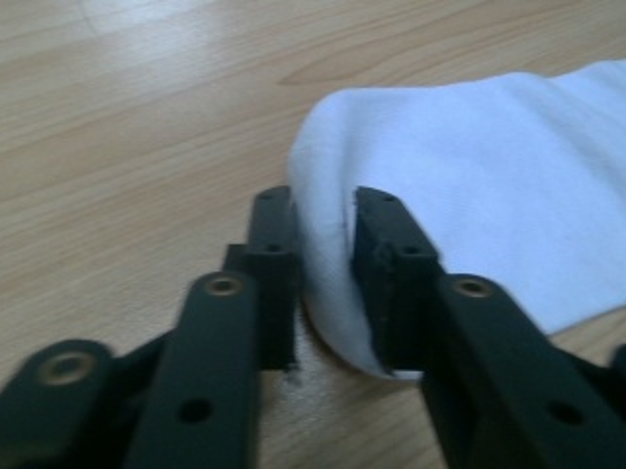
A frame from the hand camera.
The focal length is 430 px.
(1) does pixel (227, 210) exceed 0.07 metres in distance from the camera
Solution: Yep.
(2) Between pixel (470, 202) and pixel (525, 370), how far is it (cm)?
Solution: 6.6 centimetres.
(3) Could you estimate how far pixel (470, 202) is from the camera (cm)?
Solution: 11.5 centimetres.
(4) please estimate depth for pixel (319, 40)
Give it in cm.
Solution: 15.3 centimetres.
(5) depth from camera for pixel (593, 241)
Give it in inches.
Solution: 4.9 inches.
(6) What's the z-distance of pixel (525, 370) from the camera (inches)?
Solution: 2.2 inches.
